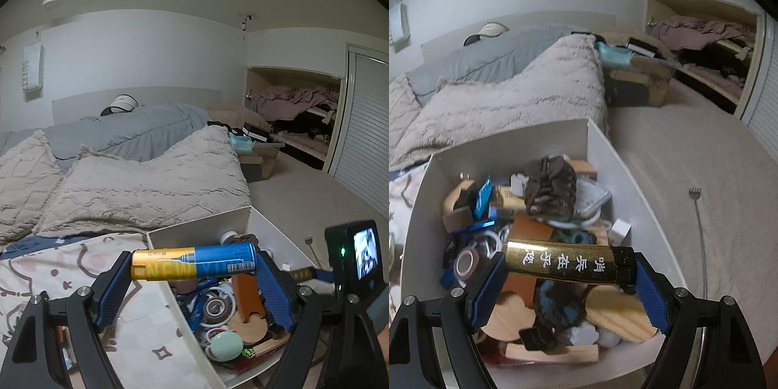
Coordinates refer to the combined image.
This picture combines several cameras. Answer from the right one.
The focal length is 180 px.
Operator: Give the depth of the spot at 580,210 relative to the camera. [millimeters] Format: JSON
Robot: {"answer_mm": 221}
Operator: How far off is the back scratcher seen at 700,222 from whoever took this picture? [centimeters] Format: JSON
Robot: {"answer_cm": 30}
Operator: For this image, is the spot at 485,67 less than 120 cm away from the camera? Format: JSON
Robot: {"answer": true}
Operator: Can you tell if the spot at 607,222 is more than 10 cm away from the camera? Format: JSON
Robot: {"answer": true}
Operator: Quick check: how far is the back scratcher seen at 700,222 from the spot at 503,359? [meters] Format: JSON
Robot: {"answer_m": 0.38}
